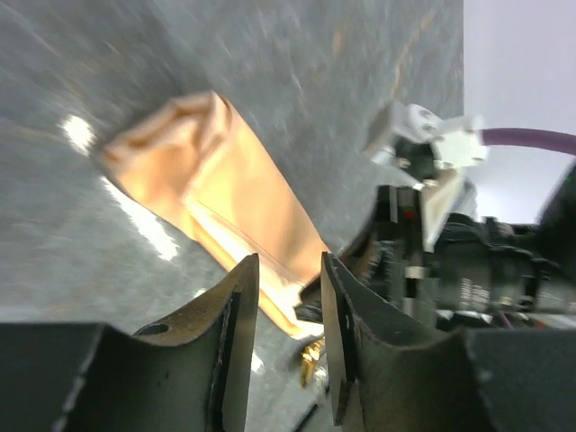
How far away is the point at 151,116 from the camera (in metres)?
0.213

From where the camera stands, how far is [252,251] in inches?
10.81

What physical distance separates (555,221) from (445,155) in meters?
0.063

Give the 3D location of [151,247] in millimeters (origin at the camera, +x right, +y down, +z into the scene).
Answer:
(-95, 20, 235)

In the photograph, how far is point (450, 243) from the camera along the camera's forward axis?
21.6cm

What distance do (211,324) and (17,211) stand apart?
161 millimetres

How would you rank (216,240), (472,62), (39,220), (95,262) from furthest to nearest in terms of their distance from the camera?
(472,62) → (216,240) → (95,262) → (39,220)

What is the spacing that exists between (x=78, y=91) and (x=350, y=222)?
0.954 feet

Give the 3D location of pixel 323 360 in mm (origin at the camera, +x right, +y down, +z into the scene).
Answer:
(37, 173, 425)

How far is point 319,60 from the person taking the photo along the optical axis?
0.991 ft

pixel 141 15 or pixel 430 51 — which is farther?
pixel 430 51

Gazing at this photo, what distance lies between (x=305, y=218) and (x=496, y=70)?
0.403 m

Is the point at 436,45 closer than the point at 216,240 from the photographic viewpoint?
No

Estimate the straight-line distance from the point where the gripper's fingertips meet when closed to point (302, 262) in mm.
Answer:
174

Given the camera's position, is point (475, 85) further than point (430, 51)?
Yes

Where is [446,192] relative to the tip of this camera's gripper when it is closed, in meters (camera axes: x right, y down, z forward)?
(0.082, -0.032, 0.034)

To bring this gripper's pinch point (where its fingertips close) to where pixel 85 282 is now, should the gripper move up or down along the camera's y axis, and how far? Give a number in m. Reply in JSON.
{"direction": "down", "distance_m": 0.020}

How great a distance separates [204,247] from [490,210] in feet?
2.125

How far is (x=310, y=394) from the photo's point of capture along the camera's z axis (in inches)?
17.13

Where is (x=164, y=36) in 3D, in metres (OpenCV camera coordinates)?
(-0.076, -0.107, 0.207)

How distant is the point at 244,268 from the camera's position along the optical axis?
0.123m

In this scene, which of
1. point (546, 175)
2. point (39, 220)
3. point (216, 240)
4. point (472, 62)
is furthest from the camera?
point (546, 175)

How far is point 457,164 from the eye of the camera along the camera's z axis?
0.564ft

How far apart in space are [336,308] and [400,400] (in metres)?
0.044

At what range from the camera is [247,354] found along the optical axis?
0.103m

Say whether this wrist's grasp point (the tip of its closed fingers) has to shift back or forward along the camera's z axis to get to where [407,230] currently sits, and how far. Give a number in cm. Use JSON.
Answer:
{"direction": "forward", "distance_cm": 5.7}

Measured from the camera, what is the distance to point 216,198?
243mm
